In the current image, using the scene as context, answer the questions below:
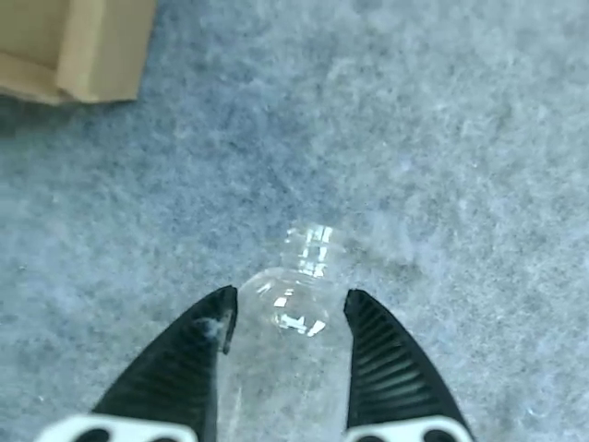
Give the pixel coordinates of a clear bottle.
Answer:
[299, 278]

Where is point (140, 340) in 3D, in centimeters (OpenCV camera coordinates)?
(-5.3, 4.2, 14.6)

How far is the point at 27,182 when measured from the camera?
0.13 meters

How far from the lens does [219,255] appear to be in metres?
0.14

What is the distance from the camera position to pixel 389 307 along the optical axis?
0.14 m

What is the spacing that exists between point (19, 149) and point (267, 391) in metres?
0.11

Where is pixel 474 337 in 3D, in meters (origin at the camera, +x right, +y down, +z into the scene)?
(0.066, 0.042, 0.150)

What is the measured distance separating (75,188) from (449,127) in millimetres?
116

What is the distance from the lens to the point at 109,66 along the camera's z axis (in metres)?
0.09

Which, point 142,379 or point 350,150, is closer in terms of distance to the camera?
point 142,379

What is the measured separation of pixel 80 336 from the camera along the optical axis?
0.474 feet

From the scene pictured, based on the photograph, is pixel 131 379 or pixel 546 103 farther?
pixel 546 103

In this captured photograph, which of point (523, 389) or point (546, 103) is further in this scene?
point (523, 389)

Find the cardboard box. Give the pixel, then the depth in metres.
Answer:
(83,47), 0.080 metres

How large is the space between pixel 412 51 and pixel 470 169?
41mm

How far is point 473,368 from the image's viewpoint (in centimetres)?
15.4

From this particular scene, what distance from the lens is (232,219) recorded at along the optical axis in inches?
5.26

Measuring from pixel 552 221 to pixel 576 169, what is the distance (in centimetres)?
1.9

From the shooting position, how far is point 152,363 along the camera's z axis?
90mm
